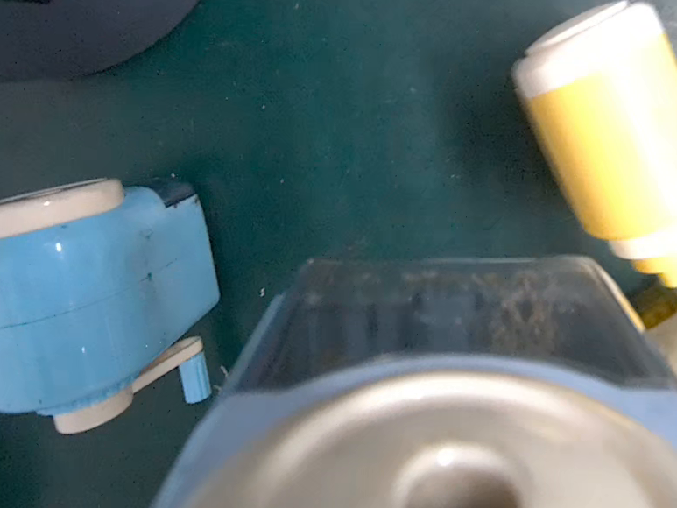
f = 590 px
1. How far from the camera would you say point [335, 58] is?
25.4 centimeters.
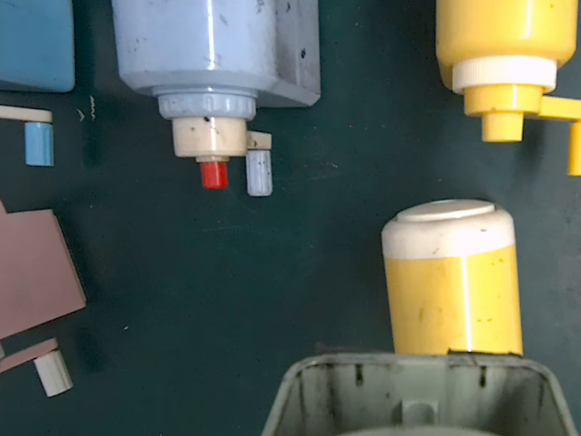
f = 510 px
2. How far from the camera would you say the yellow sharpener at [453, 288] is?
15.5 centimeters.
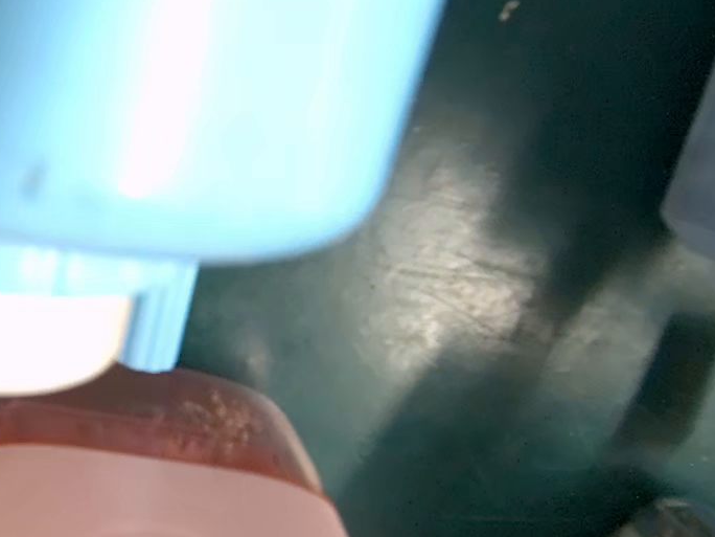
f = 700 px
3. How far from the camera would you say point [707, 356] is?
15.3 centimeters.
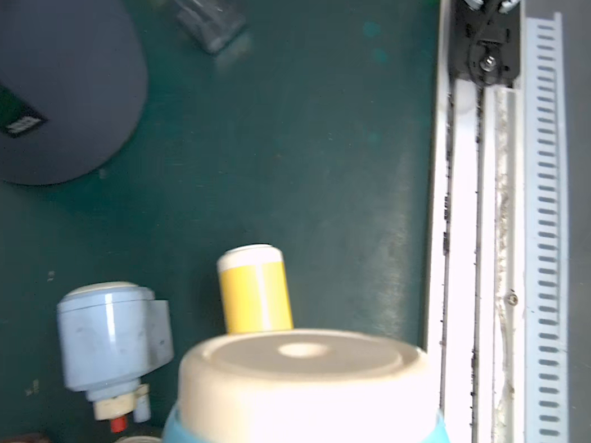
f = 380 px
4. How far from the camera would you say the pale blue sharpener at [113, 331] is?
24.8 centimeters.
